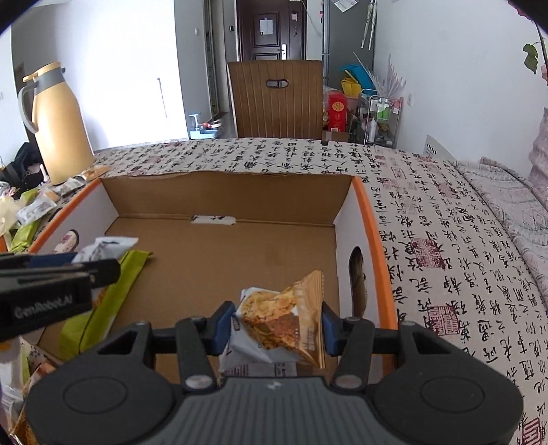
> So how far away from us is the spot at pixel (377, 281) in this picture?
15 cm
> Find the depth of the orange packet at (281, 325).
12 cm
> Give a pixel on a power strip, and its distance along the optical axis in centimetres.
no power strip in this image
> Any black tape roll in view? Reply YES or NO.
NO
